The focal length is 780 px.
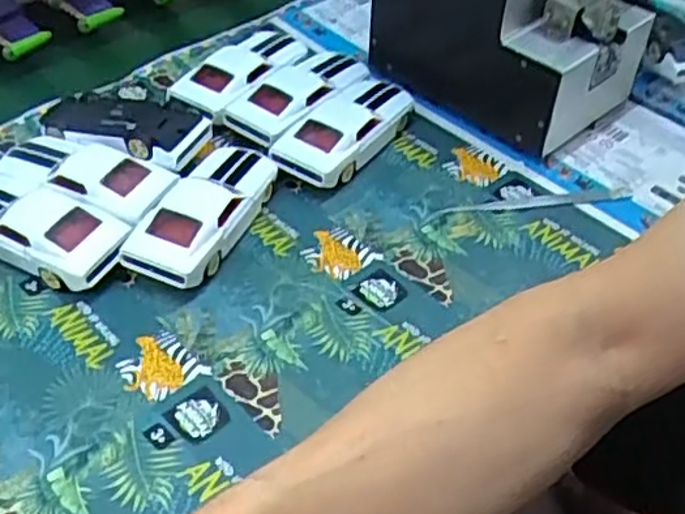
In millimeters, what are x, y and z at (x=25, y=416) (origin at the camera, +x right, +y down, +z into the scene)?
(-175, 88, 426)

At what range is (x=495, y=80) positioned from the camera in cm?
58.6

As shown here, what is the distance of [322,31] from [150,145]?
0.244 metres

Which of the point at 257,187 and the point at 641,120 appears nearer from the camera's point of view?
the point at 257,187

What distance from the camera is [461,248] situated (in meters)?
0.524

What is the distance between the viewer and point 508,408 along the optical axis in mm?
368

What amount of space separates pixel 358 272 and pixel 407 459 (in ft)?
0.582

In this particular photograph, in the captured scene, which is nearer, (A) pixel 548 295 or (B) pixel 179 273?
(A) pixel 548 295

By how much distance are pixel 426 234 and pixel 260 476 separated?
9.40 inches

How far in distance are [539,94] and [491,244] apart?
0.116 meters

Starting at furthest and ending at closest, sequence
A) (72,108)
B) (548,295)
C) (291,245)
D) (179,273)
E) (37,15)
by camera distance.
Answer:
(37,15), (72,108), (291,245), (179,273), (548,295)

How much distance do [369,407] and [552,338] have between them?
9.4 cm

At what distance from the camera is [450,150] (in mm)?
595

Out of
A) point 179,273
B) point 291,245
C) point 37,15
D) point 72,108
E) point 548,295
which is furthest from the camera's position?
point 37,15

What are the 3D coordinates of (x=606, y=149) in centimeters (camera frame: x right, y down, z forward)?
(20.0, -8.2, 59.9)

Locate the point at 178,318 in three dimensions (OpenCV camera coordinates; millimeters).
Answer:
(-101, 38, 479)

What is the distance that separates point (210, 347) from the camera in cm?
46.3

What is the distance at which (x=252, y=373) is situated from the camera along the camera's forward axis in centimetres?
45.0

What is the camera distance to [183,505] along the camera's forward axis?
0.395m

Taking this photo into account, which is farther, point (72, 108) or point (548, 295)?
point (72, 108)

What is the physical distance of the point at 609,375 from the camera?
378mm

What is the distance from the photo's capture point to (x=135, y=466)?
40.6 centimetres

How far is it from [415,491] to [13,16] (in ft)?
1.878
